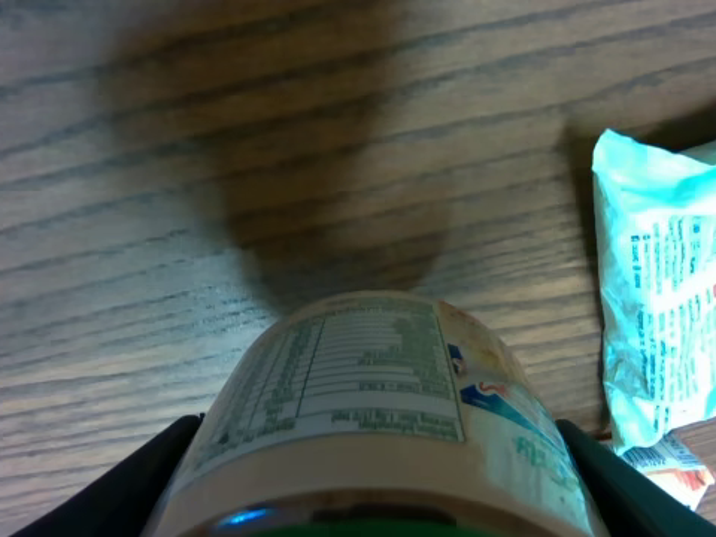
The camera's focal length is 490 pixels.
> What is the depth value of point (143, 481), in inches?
It's 2.8 in away.
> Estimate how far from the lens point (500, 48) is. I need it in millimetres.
About 100 mm from the camera.
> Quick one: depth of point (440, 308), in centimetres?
About 9.8 cm.
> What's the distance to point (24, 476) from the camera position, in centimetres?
About 14.7 cm from the camera.
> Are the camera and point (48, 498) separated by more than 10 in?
Nope
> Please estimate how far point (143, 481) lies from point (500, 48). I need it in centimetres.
10.2 cm
